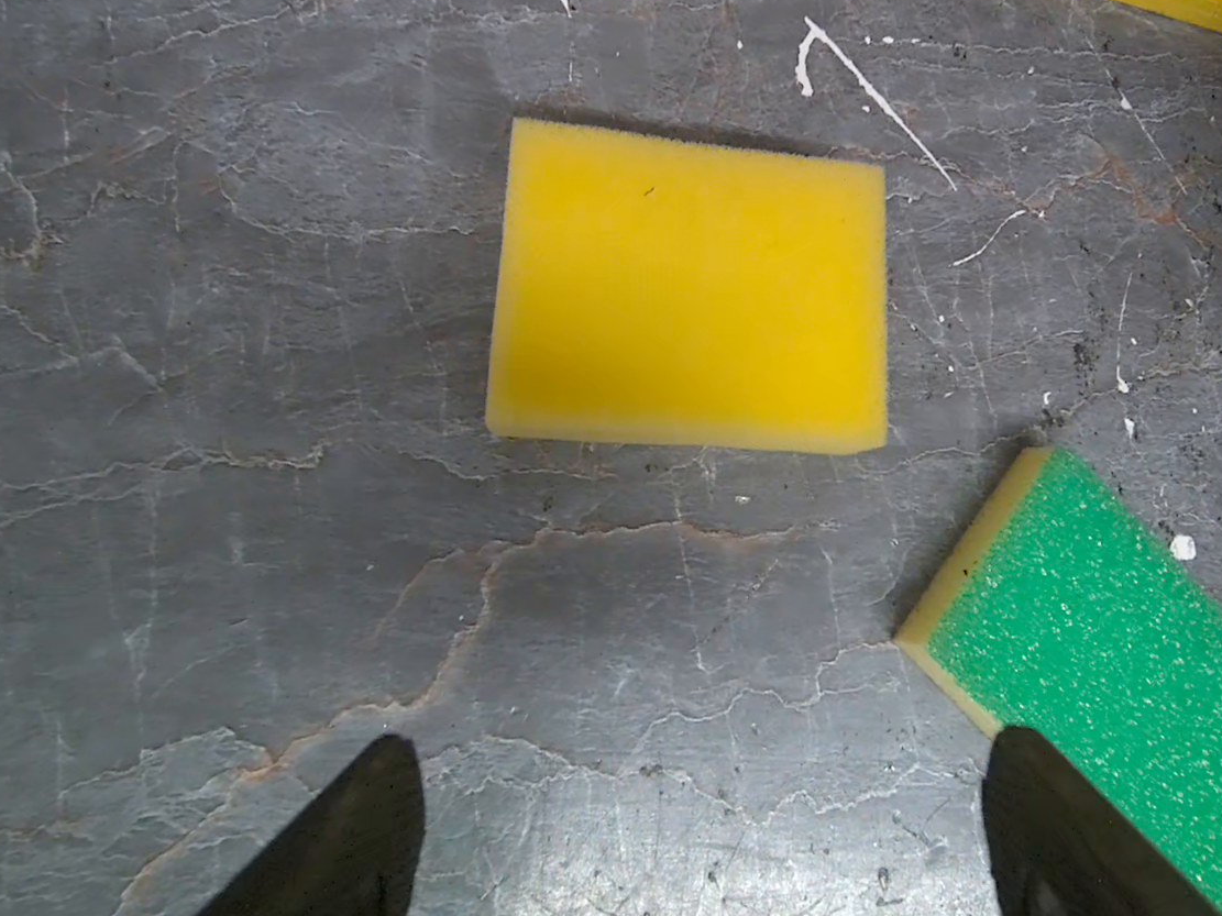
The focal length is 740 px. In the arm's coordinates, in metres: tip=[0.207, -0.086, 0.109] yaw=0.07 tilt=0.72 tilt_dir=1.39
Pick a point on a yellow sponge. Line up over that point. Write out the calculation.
Yellow sponge: at (689, 286)
Going straight down, the gripper lands at: (617, 670)
Offset right in the picture ≈ 0.013 m
Offset up in the picture ≈ 0.087 m
Picture right, in the arm's axes = (cos(yaw), sin(yaw)) = (cos(0.07), sin(0.07)) = (0.998, 0.070)
Picture up, in the arm's axes = (-sin(yaw), cos(yaw)) = (-0.070, 0.998)
Move = offset right * picture right + offset up * picture up = 0.013 * (0.998, 0.070) + 0.087 * (-0.070, 0.998) = (0.007, 0.088) m
Target = tip + move = (0.207, -0.086) + (0.007, 0.088) = (0.214, 0.002) m
Length of the move = sqrt(0.007^2 + 0.088^2) = 0.088 m
Lined up to begin with (within 0.02 m)? 0.088 >= 0.02, so no
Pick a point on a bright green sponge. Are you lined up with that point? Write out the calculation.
Bright green sponge: at (1129, 687)
Going straight down, the gripper lands at: (617, 670)
Offset right in the picture ≈ 0.137 m
Offset up in the picture ≈ -0.007 m
Picture right, in the arm's axes = (cos(yaw), sin(yaw)) = (cos(0.07), sin(0.07)) = (0.998, 0.070)
Picture up, in the arm's axes = (-sin(yaw), cos(yaw)) = (-0.070, 0.998)
Move = offset right * picture right + offset up * picture up = 0.137 * (0.998, 0.070) + (-0.007) * (-0.070, 0.998) = (0.137, 0.003) m
Target = tip + move = (0.207, -0.086) + (0.137, 0.003) = (0.344, -0.083) m
Length of the move = sqrt(0.137^2 + 0.003^2) = 0.137 m
Lined up (within 0.02 m)? 0.137 >= 0.02, so no
